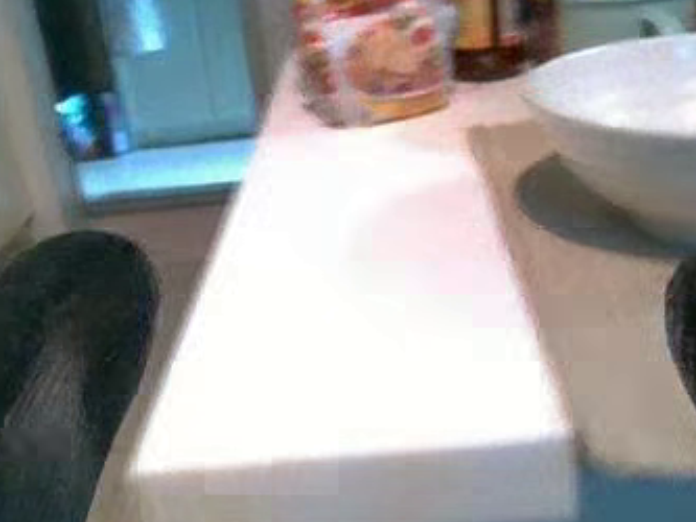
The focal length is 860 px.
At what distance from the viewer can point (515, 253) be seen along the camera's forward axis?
0.37 metres

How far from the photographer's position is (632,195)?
337 mm

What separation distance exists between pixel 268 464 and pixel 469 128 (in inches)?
12.32

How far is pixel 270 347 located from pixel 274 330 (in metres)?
0.01

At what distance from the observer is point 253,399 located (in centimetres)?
29.9

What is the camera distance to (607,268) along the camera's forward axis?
1.140ft

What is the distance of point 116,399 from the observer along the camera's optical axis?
0.09 meters

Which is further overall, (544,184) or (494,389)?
(544,184)

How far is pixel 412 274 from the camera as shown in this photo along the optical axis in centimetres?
36.6

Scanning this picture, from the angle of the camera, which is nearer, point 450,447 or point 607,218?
point 450,447

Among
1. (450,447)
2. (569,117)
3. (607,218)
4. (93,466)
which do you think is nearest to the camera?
(93,466)

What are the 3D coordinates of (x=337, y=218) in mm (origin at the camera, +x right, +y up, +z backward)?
(-5, 22, -435)

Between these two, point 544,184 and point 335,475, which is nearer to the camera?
point 335,475

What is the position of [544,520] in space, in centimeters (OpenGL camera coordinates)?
(6.0, -7.8, -26.6)

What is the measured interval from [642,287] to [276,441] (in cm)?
15.3

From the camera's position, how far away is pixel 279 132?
57.7cm

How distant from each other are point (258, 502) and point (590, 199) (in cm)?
22.5

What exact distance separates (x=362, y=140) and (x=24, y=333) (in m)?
0.47

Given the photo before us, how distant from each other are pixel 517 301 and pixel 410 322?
0.138 feet

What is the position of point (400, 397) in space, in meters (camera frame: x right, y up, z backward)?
(0.018, -0.045, -0.288)

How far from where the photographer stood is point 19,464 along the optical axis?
0.07 m

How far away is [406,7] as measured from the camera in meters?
0.55

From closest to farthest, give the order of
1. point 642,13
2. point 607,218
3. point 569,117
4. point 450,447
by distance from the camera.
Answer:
1. point 450,447
2. point 569,117
3. point 607,218
4. point 642,13
